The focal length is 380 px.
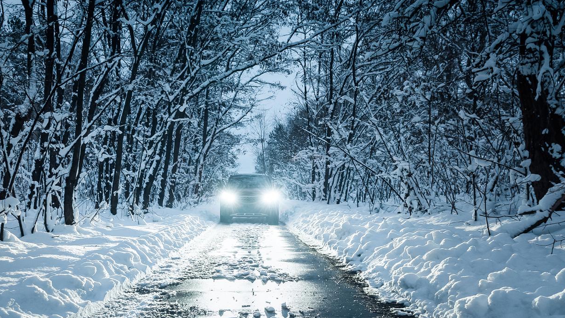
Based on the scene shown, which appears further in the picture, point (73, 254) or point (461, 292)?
point (73, 254)

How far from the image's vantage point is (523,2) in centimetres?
591

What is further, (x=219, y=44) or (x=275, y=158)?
(x=275, y=158)

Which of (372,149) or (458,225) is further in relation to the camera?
(372,149)

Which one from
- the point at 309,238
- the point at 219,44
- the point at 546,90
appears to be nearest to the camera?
the point at 546,90

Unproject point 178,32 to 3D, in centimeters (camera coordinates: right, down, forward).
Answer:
(-404, -481, 1445)

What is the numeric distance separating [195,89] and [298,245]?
7398 mm

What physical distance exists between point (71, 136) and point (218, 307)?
26.5 ft

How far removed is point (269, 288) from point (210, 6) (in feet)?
42.9

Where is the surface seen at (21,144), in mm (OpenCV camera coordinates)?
(-5260, -291, 7146)

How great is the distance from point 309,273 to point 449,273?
2.15 m

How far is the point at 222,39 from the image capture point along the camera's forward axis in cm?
1385

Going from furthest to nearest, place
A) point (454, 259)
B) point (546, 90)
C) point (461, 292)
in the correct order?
point (546, 90) → point (454, 259) → point (461, 292)

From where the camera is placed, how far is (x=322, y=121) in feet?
55.9

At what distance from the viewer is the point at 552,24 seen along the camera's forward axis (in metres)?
5.80

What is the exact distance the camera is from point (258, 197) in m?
14.6

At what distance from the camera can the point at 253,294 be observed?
472 cm

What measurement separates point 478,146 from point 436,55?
247 cm

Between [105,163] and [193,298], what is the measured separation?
15.1 m

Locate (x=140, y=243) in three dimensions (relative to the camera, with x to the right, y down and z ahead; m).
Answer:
(-2.94, 1.75, 7.39)

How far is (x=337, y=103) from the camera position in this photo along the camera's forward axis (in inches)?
831

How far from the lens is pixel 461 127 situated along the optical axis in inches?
348

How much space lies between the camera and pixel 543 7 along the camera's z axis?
5341mm
